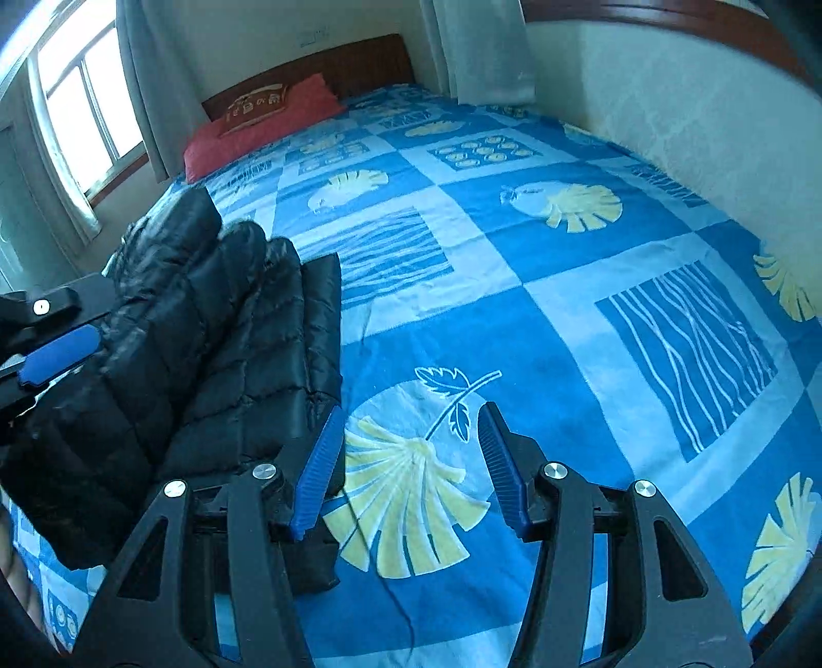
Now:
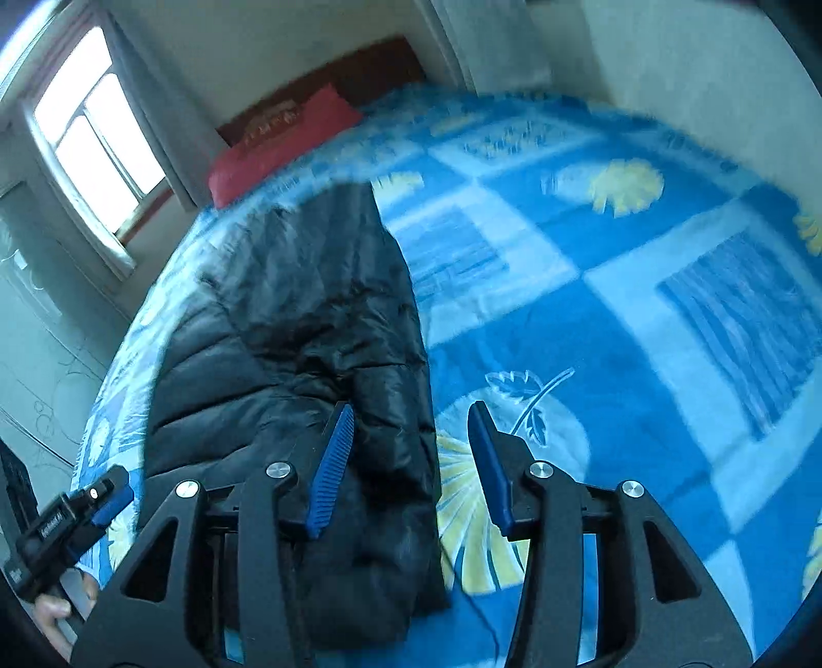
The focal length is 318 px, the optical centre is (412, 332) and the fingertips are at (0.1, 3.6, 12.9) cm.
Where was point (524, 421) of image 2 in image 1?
[448, 415]
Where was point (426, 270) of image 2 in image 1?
[374, 263]
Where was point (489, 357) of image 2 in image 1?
[422, 352]
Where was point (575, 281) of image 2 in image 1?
[516, 289]
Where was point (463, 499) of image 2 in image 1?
[382, 485]
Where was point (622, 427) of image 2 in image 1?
[547, 430]
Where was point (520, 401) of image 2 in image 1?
[445, 395]
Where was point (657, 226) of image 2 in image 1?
[608, 248]
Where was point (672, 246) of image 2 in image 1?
[620, 268]
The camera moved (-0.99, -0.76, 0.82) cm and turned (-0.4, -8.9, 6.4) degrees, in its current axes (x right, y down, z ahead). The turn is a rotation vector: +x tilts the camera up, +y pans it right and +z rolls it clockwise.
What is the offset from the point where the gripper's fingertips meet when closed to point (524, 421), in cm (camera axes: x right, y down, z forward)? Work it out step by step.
In image 1: (448, 415)
Lens distortion: too large to triangulate
Estimated depth: about 17.3 cm
Right of the camera: about 6.6 cm
Down from the camera: about 5.2 cm
Offset = (right, down, depth) - fingertips = (6.6, 5.2, 17.3) - (0.1, 3.6, 12.9) = (6.5, 1.6, 4.4) cm
Is that point where the fingertips would close? no
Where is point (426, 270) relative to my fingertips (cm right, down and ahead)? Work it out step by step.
In image 1: (374, 263)
Lens distortion: too large to triangulate
Estimated depth: about 29.2 cm
Right of the camera = (x - centre x) * depth / focal length = (426 - 412) * 29.2 / 318 = 1.3 cm
Down from the camera = (y - centre y) * depth / focal length = (270 - 332) * 29.2 / 318 = -5.7 cm
Offset = (right, down, depth) - fingertips = (1.3, -5.7, 29.2) - (0.1, 3.6, 12.9) = (1.2, -9.3, 16.3) cm
Is that point where the fingertips would close? no
